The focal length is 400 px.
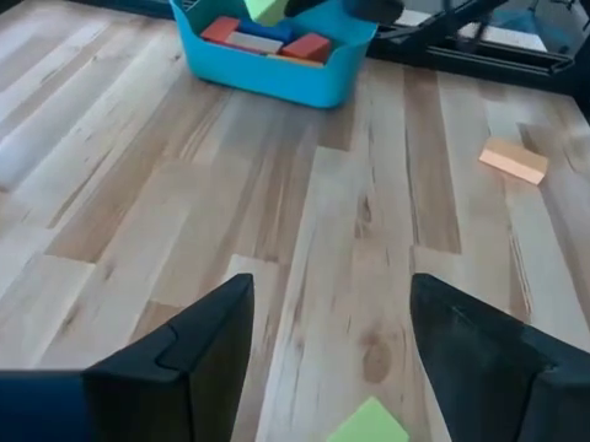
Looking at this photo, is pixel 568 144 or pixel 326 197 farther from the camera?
pixel 568 144

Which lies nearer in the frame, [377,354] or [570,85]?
[377,354]

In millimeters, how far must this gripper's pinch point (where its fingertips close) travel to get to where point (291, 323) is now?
160

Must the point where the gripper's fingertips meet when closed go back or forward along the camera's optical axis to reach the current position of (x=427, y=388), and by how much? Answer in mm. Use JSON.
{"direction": "forward", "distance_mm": 133}

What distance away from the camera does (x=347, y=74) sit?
0.391 metres

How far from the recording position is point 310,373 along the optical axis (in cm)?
24.2

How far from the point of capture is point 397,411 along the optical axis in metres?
0.232

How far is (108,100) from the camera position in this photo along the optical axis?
0.398 m

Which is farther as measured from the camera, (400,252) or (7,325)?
(400,252)

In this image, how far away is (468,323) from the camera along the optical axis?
0.250 ft

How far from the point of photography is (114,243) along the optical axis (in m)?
0.288

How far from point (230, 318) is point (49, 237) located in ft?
0.860

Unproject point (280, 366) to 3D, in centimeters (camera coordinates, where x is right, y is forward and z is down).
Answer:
(-0.9, 24.2, 8.9)

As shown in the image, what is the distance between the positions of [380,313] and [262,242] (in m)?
0.100

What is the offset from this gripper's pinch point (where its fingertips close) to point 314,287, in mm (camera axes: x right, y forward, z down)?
(2, 172, 27)

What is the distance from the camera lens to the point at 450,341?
3.28 inches

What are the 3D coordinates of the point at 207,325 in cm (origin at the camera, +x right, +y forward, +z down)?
(-1.6, 7.3, 1.9)

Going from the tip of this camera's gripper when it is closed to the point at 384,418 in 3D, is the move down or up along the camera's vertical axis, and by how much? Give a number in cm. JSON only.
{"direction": "down", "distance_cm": 9.1}

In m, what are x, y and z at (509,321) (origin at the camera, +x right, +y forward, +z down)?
(0.042, 0.076, 0.019)

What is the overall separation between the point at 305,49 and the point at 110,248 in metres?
0.300

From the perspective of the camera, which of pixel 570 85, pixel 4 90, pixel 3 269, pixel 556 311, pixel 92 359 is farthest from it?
pixel 570 85

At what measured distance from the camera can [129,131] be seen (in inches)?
14.53

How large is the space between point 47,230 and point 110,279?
0.067m

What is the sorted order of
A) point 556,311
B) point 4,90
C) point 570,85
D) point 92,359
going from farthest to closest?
point 570,85
point 4,90
point 556,311
point 92,359

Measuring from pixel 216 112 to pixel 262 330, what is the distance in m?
0.240

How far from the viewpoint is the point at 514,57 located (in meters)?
0.525

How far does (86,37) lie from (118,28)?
0.135ft
